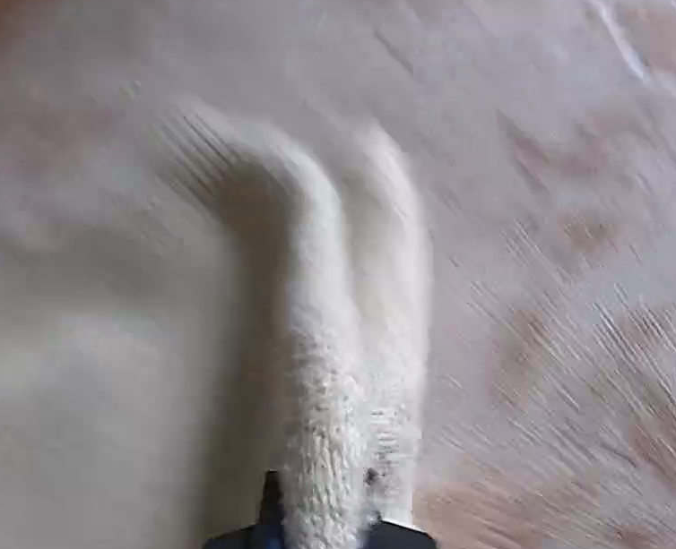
point (603, 345) distance from lens:
14.8 centimeters.
farther from viewpoint point (505, 81) vs point (380, 372):
Point (505, 81).
farther from camera (point (661, 12) vs point (353, 292)):
Point (661, 12).
estimated depth of point (4, 506):
19.3 centimeters.
